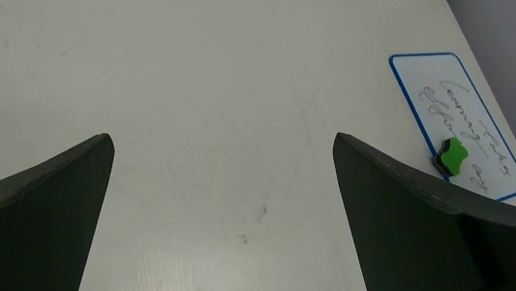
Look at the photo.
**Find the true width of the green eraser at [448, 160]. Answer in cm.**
4.4 cm

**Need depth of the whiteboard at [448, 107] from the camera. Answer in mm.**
715 mm

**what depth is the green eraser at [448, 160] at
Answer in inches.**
24.7 in

